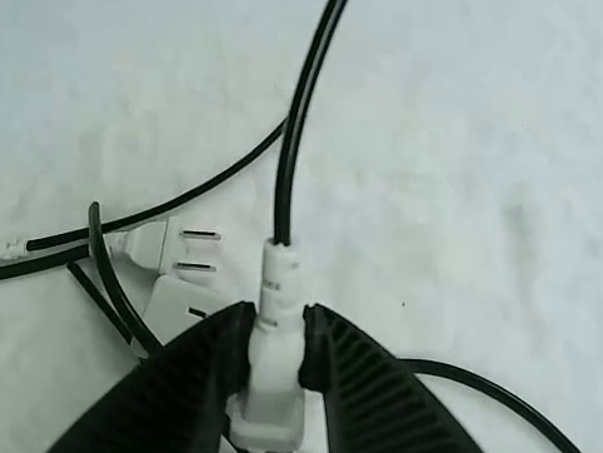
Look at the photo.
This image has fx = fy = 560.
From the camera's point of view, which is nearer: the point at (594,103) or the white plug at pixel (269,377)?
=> Going with the white plug at pixel (269,377).
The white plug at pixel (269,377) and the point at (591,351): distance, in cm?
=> The distance is about 11.4 cm.
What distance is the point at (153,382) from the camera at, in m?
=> Around 0.105 m.
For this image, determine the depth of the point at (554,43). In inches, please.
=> It's 8.5 in away.
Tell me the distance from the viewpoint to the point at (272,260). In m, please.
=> Looks like 0.125 m.
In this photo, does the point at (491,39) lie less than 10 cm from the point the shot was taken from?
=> No
